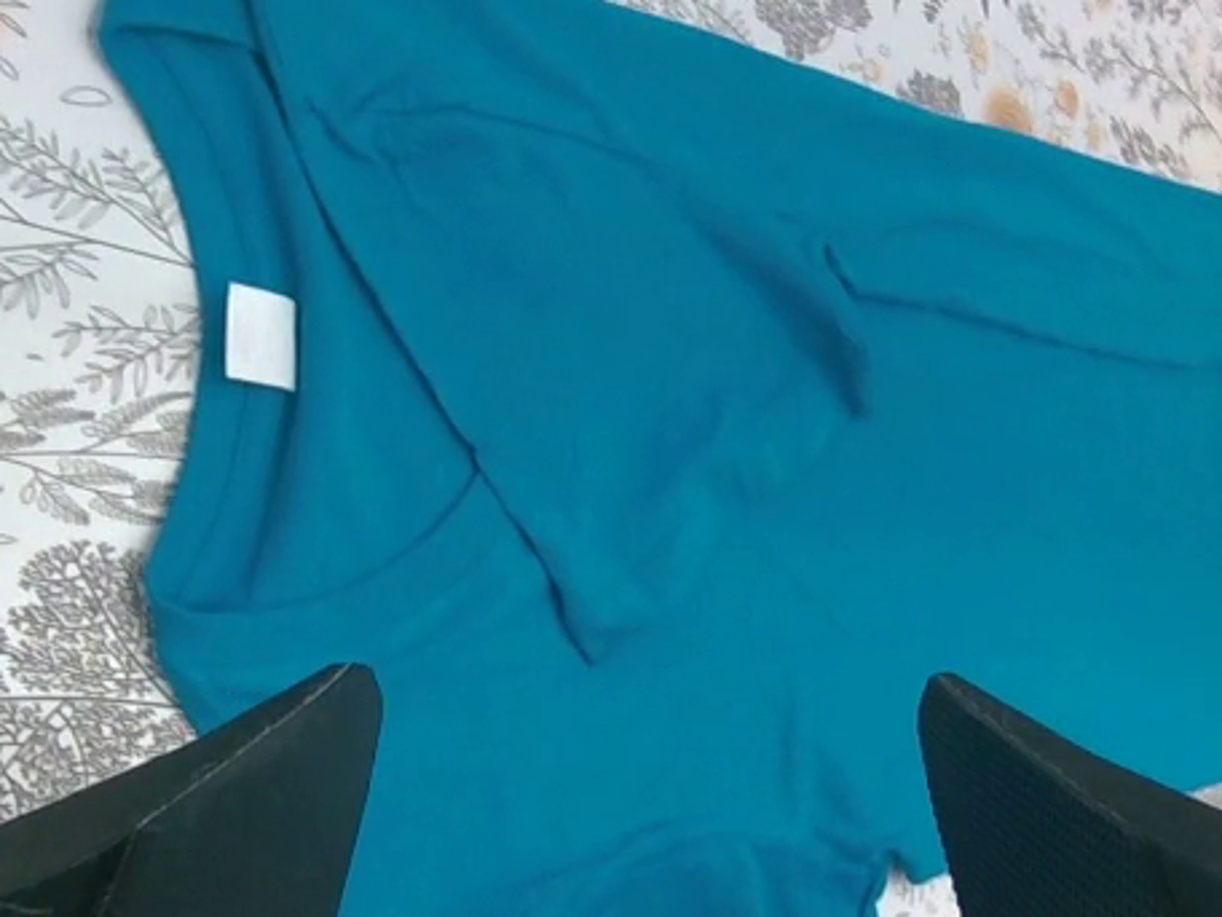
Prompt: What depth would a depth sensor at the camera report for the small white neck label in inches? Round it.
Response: 11 in.

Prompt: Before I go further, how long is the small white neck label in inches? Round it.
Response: 1 in end to end.

